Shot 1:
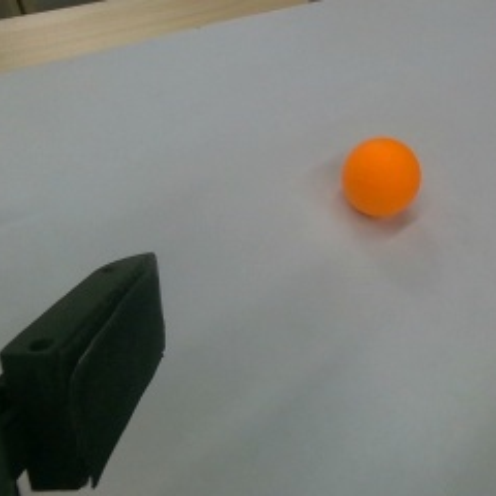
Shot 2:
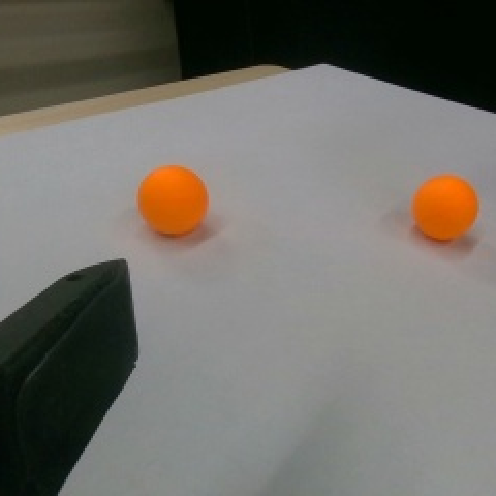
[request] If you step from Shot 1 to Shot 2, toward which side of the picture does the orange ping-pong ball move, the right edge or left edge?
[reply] left edge
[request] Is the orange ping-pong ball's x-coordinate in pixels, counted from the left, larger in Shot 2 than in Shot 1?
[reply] no
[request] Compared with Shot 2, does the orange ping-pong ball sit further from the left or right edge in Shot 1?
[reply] left
